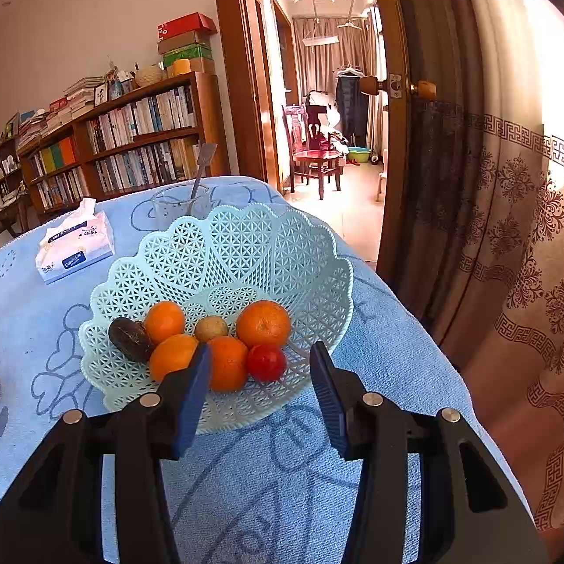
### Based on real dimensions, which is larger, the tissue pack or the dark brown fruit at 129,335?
The tissue pack.

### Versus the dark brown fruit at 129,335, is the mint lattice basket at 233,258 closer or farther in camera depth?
Farther.

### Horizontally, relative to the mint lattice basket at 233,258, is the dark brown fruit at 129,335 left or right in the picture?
Left.

